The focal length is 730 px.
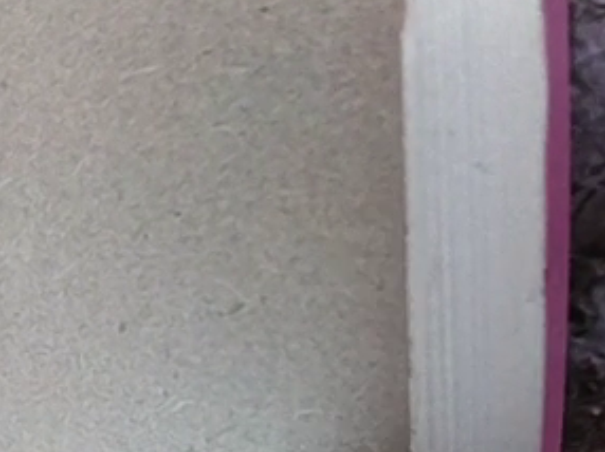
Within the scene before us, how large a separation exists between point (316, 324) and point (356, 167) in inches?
0.77

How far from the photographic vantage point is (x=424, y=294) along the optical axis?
0.072 m

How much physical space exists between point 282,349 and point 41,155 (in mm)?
46

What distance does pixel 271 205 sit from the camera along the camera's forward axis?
8.7 cm

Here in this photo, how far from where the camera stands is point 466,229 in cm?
7.0

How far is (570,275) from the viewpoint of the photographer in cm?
8.3

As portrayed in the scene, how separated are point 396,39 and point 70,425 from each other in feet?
0.250

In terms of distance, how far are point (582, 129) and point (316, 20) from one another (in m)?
0.034

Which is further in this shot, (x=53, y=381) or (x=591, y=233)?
(x=53, y=381)

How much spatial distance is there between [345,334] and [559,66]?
4.0cm

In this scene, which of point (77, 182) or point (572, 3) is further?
point (77, 182)

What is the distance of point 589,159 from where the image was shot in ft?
0.264

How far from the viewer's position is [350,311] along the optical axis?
0.278ft

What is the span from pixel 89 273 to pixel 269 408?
0.106 ft

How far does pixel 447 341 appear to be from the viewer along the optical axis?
7.2 centimetres

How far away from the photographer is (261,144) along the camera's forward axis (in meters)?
0.086

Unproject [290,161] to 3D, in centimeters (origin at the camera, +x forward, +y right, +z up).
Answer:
(8.5, -0.1, 0.8)

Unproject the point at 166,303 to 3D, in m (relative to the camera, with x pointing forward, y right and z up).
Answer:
(0.096, -0.018, -0.010)

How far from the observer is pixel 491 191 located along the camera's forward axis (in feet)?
0.224

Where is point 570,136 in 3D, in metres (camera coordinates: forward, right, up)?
(0.079, 0.030, 0.010)
